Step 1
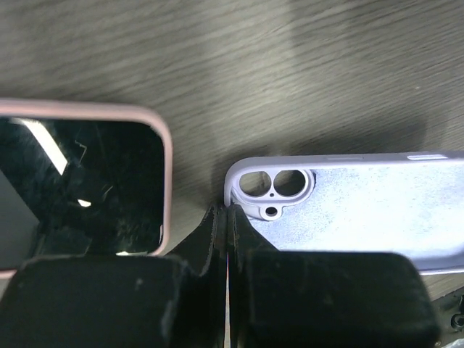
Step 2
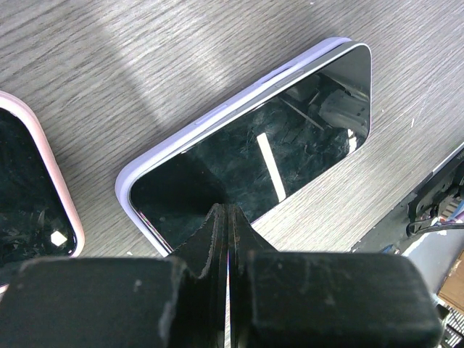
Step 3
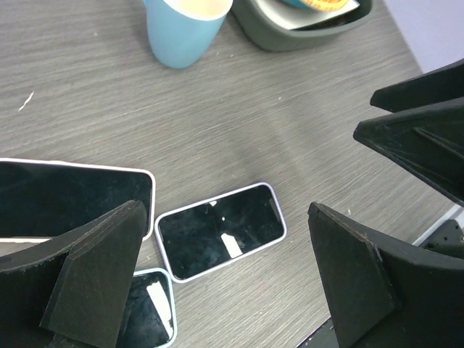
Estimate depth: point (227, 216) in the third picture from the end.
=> About 12 centimeters
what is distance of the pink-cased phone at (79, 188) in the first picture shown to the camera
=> About 11 centimeters
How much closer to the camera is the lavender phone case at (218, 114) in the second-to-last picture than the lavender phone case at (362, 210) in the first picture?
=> 4 centimeters
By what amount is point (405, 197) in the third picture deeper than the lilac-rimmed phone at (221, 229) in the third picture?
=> About 15 centimeters
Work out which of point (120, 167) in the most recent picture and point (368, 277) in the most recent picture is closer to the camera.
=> Point (368, 277) in the most recent picture
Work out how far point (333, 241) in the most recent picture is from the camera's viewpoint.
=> About 12 centimeters
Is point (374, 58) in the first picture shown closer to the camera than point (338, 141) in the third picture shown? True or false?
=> True
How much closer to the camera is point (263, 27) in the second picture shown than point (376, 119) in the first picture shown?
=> 2 centimeters
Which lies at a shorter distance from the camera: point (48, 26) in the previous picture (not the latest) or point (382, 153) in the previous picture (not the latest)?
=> Point (48, 26) in the previous picture (not the latest)
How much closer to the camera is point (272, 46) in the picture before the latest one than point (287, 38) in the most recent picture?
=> 23 centimeters
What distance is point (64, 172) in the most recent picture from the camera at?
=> About 27 centimeters
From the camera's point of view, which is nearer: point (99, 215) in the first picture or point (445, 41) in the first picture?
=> Point (99, 215) in the first picture
